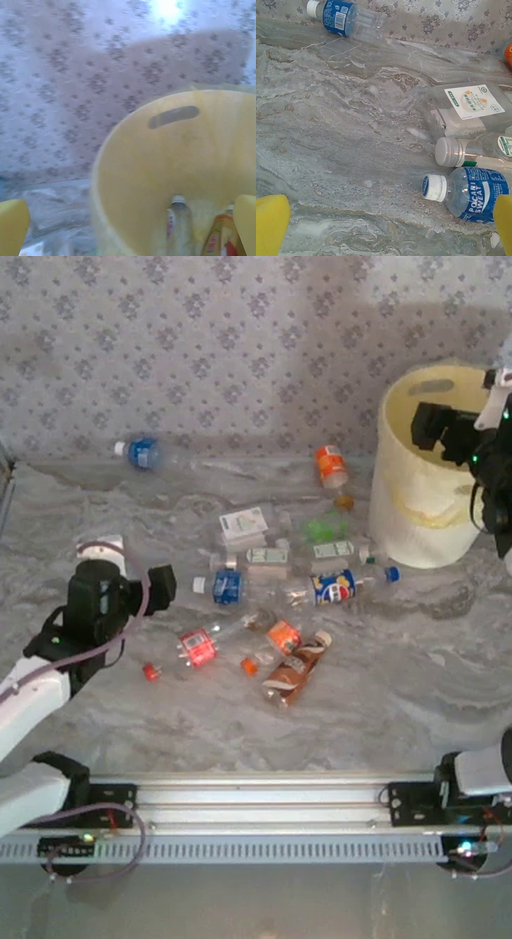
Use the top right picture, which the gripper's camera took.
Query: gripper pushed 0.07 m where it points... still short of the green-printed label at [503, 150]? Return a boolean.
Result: true
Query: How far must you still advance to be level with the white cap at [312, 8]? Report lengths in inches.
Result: 15.8 in
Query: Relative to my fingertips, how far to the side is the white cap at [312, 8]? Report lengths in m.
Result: left 0.156 m
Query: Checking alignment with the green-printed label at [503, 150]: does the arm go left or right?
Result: right
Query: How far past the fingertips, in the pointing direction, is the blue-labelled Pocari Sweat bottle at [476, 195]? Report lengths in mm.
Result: 108 mm
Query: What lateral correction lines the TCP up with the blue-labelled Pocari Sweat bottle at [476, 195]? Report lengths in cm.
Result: right 9.5 cm
